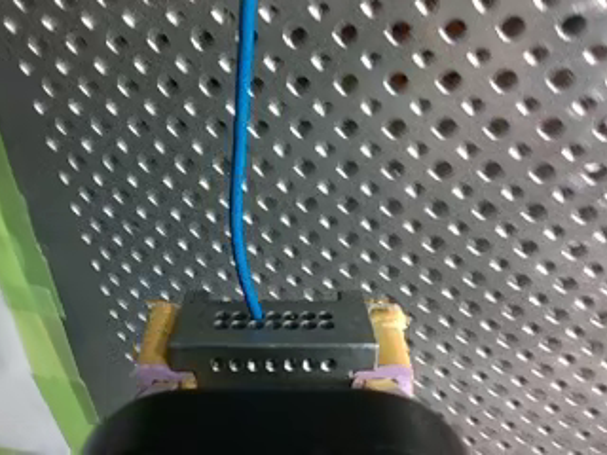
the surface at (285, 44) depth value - 23.6 cm
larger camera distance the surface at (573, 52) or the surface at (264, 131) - the surface at (264, 131)
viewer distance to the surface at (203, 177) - 28.3 cm
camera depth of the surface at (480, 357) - 31.6 cm
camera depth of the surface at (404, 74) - 23.5 cm
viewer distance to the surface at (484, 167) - 25.3 cm
